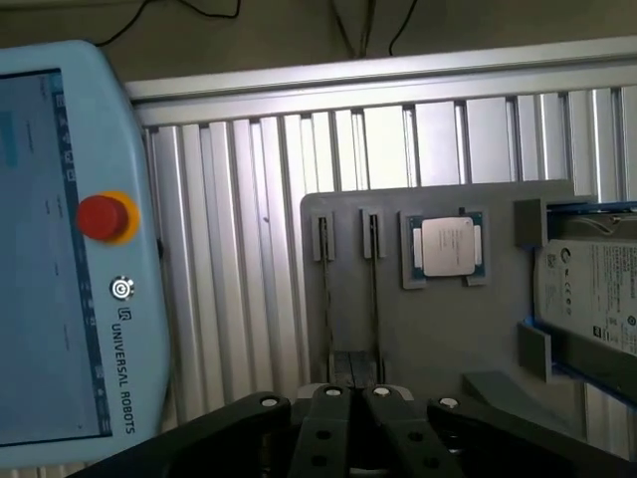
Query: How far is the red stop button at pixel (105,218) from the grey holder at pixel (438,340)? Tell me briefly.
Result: Somewhere around 25.1 centimetres.
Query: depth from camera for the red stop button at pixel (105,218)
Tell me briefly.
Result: About 24.8 centimetres.
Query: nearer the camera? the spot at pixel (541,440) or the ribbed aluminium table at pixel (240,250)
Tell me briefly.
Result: The spot at pixel (541,440) is nearer.
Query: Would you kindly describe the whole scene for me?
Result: A ribbed metal work surface holds a grey fixture plate with a square computer chip and two thin upright parts in slots, and a boxy device with a white label sits at the right. A light blue control tablet lies on the left. Black gripper parts reach in from the bottom edge, and a few dark cables are visible at the top.
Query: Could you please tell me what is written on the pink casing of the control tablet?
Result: The casing is light blue; it reads "Universal Robots".
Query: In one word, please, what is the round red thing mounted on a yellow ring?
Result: Button
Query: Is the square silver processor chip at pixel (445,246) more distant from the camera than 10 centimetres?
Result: yes
